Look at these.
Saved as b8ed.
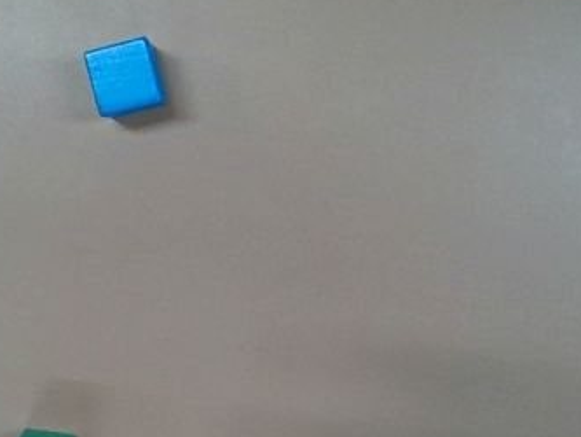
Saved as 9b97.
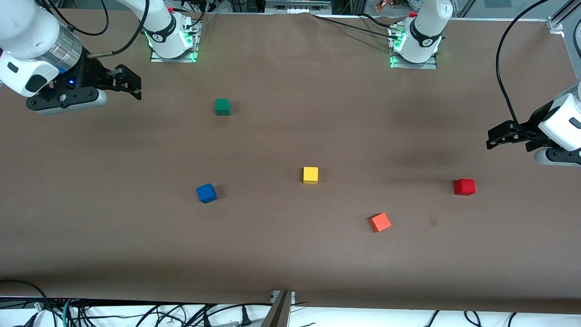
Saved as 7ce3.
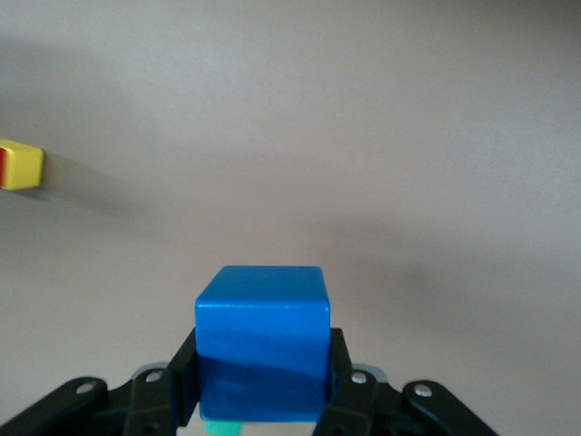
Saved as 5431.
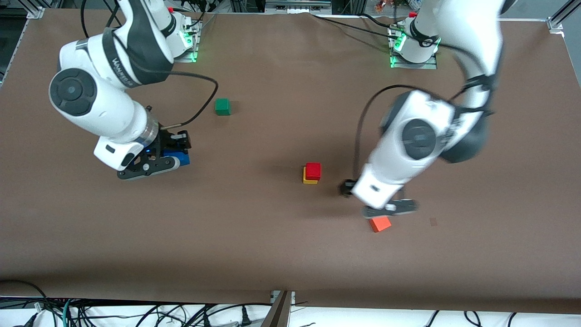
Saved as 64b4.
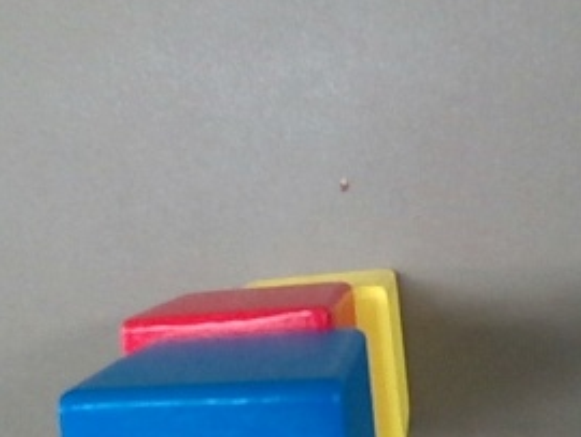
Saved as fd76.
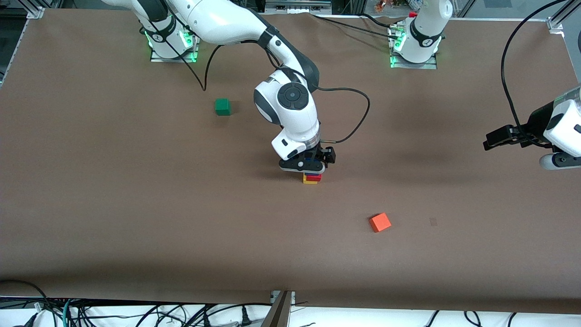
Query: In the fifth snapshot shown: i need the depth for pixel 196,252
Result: 11.3 in
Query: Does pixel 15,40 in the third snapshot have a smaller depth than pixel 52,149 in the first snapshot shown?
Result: yes
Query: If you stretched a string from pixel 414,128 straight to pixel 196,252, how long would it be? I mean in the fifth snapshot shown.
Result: 3.3 in
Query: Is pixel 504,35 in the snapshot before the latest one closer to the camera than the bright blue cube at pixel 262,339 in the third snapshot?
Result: no
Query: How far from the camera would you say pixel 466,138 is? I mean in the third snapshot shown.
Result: 16.4 in
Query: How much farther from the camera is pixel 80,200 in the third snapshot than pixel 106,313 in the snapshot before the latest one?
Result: 6.6 in
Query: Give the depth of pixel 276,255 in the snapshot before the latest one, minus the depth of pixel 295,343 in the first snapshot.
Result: -11.6 in
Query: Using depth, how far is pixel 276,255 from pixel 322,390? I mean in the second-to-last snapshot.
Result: 5.9 in
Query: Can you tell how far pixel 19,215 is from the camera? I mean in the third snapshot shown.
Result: 18.4 in
